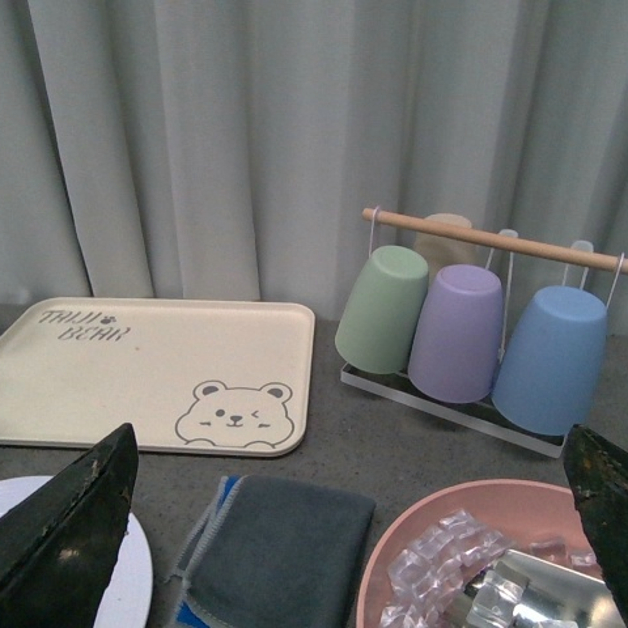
the cup rack seen at (530, 246) side relative to gripper (left/right):
Right
estimated depth of the pink bowl seen at (480, 561):
29.4 cm
the pink bowl seen at (480, 561) lateral position vs fingertips:
Right: 9.6 cm
TCP advance needed to reach the cup rack seen at (530, 246):
36.2 cm
